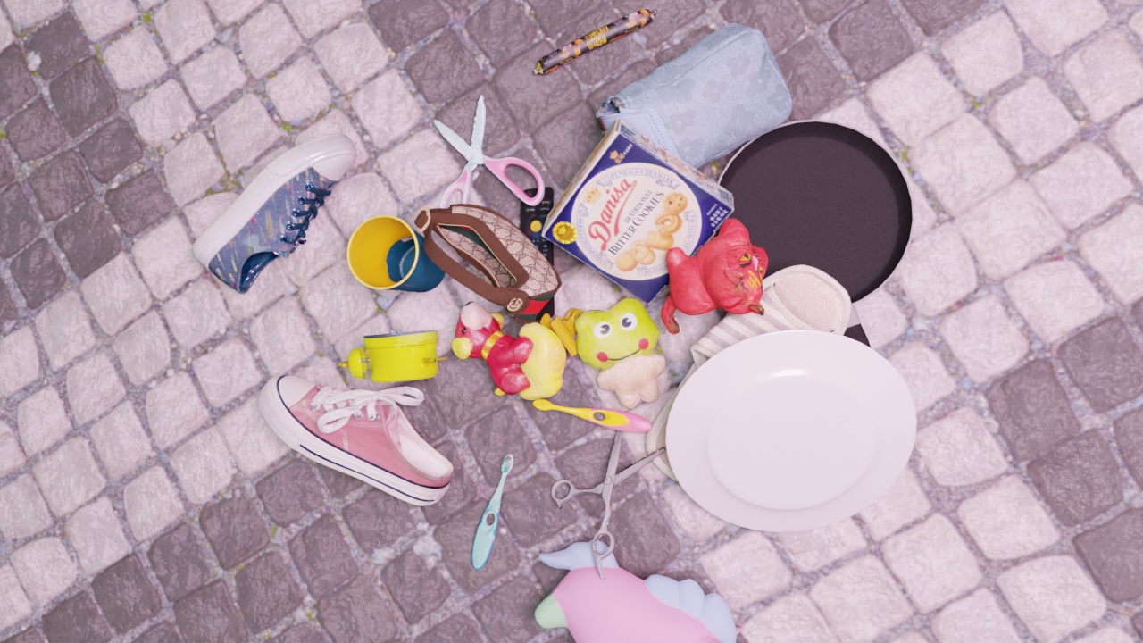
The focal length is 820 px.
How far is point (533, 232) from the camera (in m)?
0.916
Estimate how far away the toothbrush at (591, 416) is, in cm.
89.9
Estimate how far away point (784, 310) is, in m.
0.813
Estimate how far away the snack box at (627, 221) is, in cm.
84.3
